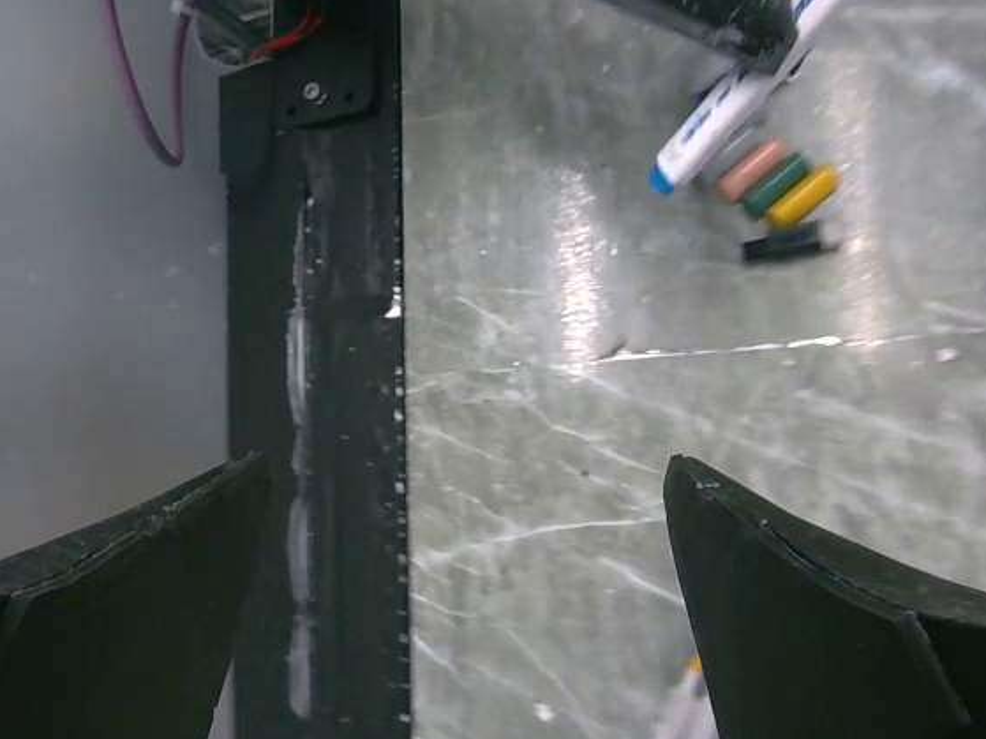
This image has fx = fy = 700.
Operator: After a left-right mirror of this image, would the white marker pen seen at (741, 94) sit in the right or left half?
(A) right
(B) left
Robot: B
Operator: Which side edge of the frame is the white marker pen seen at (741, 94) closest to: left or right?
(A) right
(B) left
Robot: A
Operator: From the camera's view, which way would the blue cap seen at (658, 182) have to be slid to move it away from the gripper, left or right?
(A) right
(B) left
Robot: A
